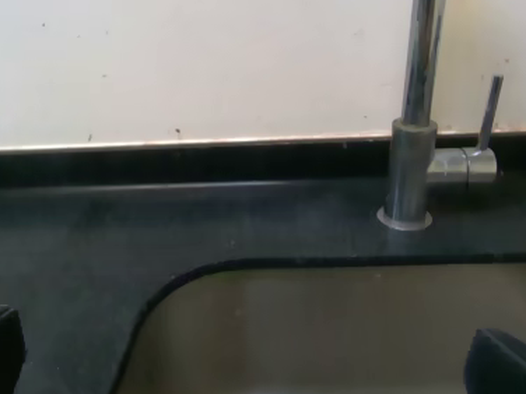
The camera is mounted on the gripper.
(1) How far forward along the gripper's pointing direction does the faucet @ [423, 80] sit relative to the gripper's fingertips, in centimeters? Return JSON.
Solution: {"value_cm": 30.0}
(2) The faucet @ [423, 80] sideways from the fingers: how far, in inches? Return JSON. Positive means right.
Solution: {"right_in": 5.6}
